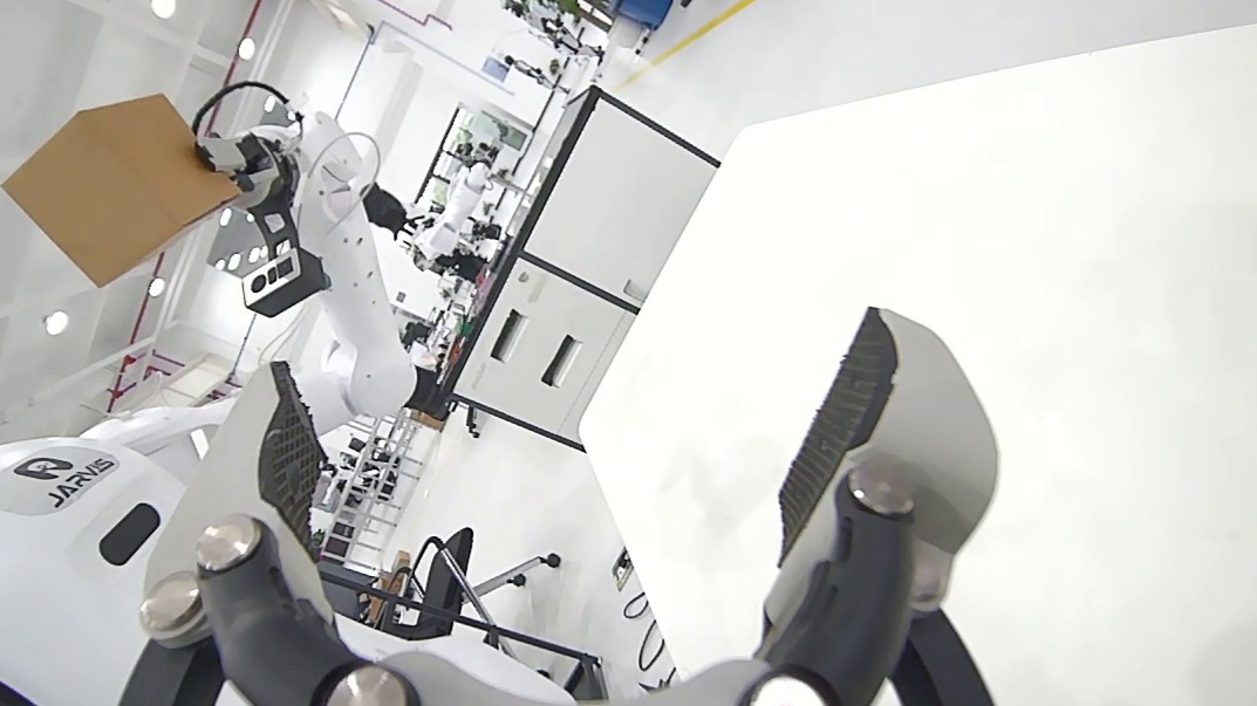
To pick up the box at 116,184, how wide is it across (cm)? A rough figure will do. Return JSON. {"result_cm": 11}
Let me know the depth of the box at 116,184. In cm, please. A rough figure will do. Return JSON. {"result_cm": 32}
